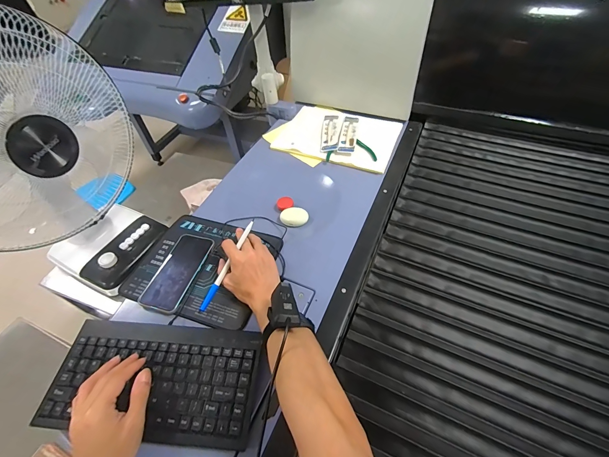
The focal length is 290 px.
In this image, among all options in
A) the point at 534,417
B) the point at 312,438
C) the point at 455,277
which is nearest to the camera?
the point at 312,438

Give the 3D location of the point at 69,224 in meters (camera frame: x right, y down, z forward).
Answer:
(-0.613, -0.010, 0.759)

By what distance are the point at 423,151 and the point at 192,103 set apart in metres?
1.061

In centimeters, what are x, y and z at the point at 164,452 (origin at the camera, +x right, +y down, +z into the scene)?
(-17.8, 28.5, 37.1)

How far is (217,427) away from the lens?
0.378 meters

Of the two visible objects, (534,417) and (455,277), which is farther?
(455,277)

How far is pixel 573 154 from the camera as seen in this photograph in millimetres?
737

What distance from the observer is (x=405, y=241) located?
1.921 feet

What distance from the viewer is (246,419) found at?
0.383m

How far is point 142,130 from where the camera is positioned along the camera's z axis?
202.2 cm

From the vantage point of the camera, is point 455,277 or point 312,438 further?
point 455,277

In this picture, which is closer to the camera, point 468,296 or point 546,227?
point 468,296

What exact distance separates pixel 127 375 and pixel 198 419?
0.359 ft

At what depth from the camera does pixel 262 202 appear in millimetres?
698

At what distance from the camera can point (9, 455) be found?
0.635 m

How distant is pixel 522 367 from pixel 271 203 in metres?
0.551

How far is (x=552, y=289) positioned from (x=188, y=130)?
2.493 meters

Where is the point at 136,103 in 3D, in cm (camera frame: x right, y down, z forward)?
(-92.2, -68.7, 159.9)

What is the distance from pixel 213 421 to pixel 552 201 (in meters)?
0.772

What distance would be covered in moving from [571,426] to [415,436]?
0.659ft

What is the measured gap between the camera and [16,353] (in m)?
0.759

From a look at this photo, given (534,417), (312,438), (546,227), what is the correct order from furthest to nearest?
(546,227)
(534,417)
(312,438)

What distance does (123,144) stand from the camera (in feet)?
2.569
